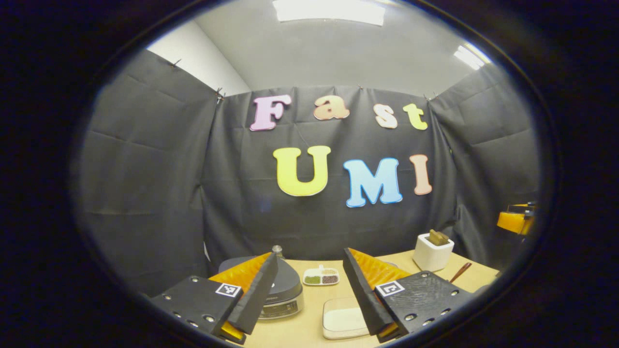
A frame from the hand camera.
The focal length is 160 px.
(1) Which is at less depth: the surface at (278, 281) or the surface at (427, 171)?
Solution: surface at (278, 281)
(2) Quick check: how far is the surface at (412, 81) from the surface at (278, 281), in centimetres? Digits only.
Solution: 344.5
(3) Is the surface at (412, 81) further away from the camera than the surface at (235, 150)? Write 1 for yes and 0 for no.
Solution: 1
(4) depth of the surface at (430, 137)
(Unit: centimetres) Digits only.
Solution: 99.9
